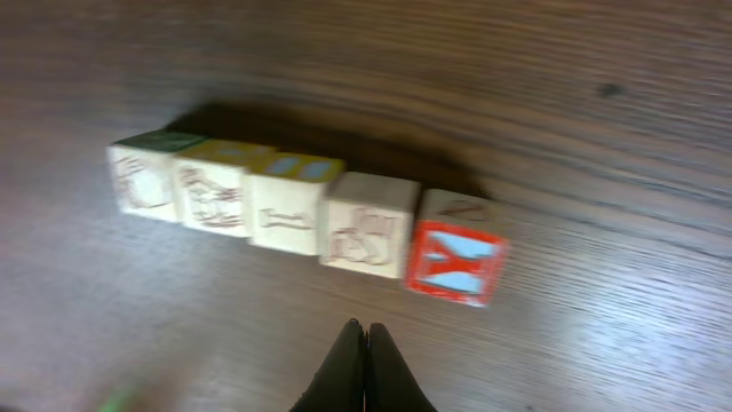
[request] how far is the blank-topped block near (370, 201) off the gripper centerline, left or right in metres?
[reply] right 0.002
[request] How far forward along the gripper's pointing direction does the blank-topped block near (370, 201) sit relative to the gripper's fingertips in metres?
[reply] 0.048
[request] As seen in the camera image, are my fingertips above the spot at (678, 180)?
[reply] no
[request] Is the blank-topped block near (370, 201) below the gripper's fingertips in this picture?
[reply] no
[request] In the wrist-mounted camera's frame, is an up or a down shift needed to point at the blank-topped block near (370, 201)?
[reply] up
